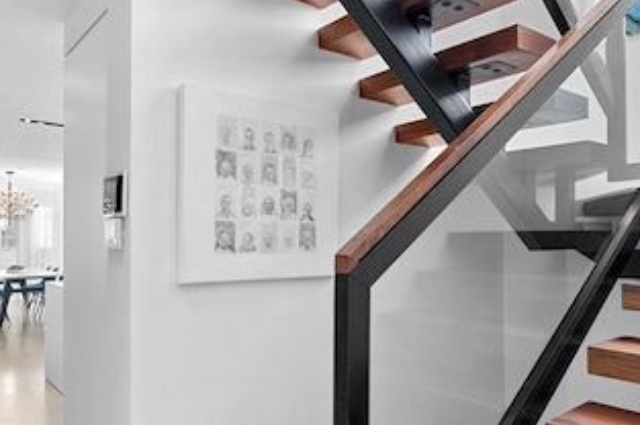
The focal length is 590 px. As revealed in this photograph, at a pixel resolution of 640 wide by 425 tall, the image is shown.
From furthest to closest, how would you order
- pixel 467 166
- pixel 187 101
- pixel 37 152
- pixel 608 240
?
pixel 37 152, pixel 187 101, pixel 608 240, pixel 467 166

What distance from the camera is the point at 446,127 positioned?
248cm

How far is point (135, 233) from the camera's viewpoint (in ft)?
7.45

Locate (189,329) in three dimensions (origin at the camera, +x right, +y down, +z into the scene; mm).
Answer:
(-520, 478, 2377)

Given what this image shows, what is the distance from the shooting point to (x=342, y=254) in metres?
1.16

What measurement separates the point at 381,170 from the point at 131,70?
1.31 m

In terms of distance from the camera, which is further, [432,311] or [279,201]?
[279,201]

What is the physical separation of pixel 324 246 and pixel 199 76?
93cm

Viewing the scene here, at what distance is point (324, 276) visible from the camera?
2783 mm

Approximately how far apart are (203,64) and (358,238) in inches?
60.1

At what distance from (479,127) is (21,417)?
441cm

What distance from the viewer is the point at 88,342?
2773 millimetres

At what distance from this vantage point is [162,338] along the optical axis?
230cm

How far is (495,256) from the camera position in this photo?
1873mm

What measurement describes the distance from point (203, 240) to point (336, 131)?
0.87m

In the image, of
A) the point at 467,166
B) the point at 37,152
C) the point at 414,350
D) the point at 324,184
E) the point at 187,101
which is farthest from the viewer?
the point at 37,152

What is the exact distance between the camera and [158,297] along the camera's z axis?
2304 mm

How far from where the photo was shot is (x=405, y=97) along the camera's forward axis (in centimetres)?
299

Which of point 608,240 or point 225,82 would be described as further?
point 225,82

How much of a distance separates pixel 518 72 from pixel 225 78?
1.25m

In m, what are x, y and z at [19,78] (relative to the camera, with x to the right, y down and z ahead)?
(-2.16, -0.95, 4.47)

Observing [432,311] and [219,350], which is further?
[219,350]

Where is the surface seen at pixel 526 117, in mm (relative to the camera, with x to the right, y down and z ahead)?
(566, -257, 1573)
